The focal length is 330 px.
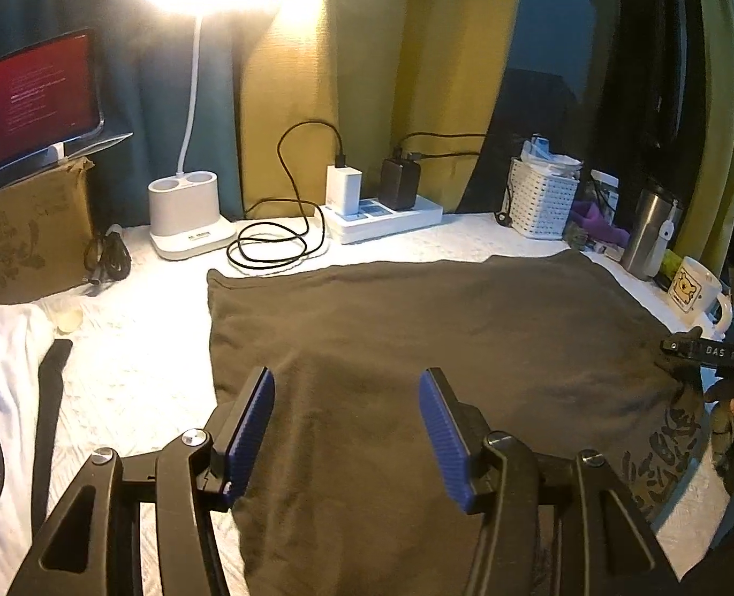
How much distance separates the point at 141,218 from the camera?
363 mm

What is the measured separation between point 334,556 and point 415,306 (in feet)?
0.724

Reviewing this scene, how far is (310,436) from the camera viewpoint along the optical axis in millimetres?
174

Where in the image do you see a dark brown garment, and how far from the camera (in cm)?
[430,323], 28.5 cm

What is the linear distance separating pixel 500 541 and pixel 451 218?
0.525m

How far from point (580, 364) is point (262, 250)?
0.360 metres

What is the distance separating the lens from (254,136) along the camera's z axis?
1.187 ft

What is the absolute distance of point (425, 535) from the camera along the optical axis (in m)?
0.131

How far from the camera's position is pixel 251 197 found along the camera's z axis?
0.423 m

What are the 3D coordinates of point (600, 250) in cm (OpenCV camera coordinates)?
(42.8, -8.4, 48.4)

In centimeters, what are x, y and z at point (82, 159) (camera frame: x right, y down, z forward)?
(-27.7, -13.6, 21.0)

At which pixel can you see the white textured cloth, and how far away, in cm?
(136,345), 21.7 cm

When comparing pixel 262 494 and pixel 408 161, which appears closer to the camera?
pixel 262 494

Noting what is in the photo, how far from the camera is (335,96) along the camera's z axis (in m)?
0.342

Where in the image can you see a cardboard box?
[7, 243]

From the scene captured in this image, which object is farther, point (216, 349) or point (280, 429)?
point (216, 349)

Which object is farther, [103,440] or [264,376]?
[103,440]

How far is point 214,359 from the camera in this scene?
0.730ft

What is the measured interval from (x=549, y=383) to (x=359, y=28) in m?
0.432

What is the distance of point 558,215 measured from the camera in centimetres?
47.9
